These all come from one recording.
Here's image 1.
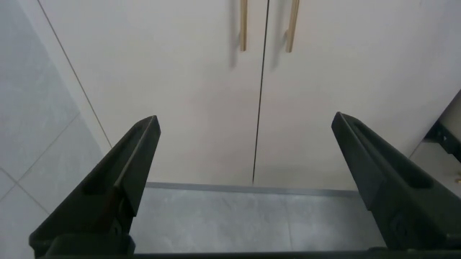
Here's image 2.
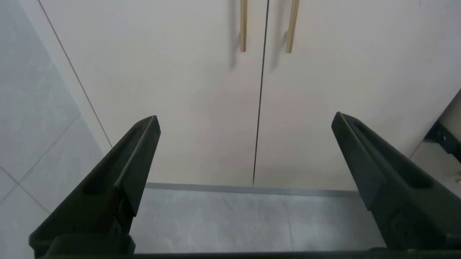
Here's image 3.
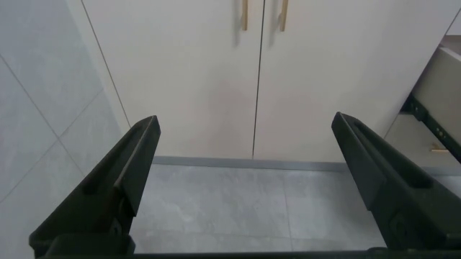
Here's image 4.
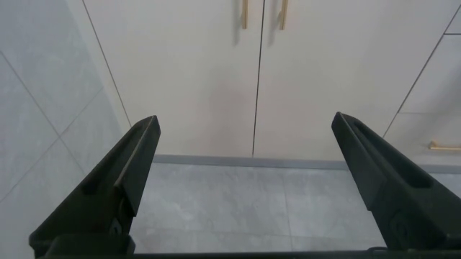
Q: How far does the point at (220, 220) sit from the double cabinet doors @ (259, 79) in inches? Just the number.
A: 20.2
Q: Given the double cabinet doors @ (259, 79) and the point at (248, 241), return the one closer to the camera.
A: double cabinet doors @ (259, 79)
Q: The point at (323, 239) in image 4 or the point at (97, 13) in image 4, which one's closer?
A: point at (97, 13) in image 4
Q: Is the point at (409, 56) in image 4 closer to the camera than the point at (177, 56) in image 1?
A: No
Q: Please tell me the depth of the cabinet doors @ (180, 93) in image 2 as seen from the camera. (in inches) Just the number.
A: 20.8
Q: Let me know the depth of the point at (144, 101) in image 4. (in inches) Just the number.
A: 27.9
